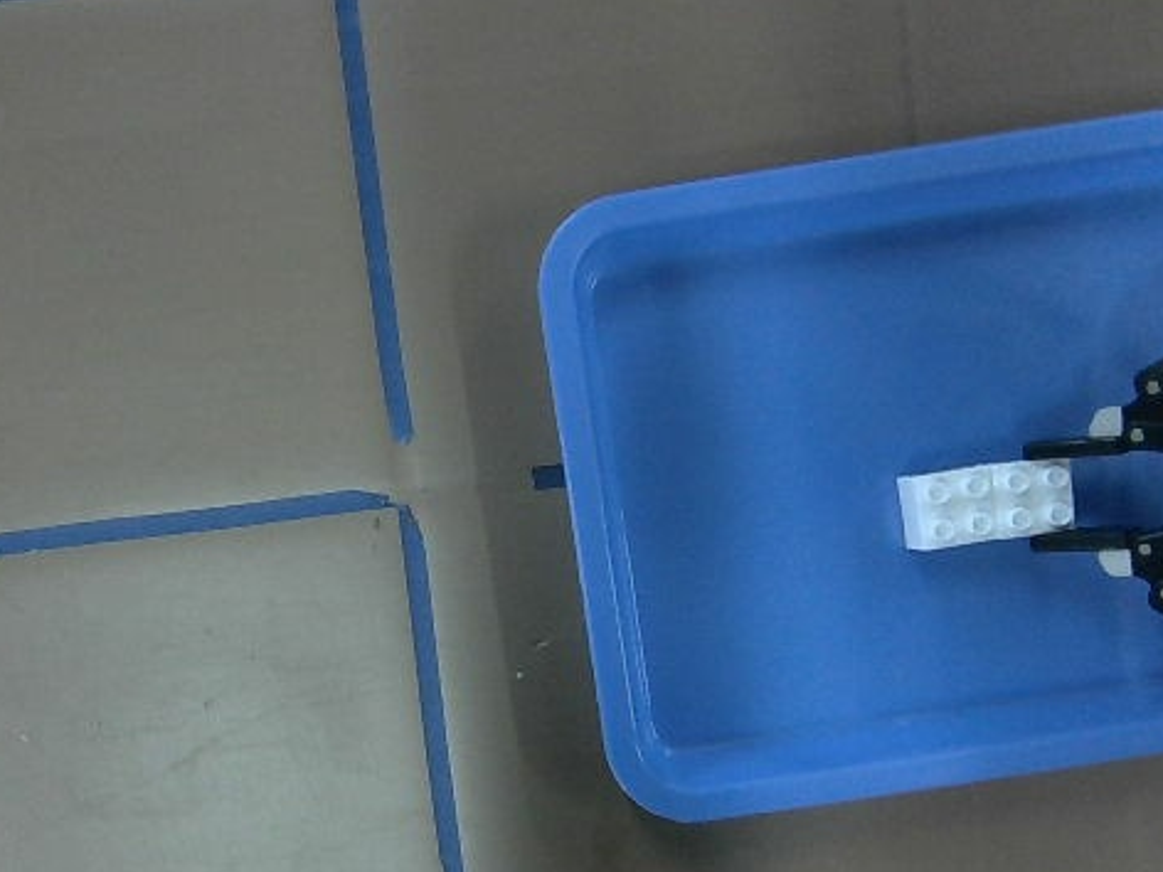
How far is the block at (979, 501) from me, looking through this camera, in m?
0.484

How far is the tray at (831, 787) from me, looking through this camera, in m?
0.485

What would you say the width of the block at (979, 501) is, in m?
0.033

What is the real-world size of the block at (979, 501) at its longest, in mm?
71

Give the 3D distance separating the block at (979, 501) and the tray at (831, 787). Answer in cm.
13.7

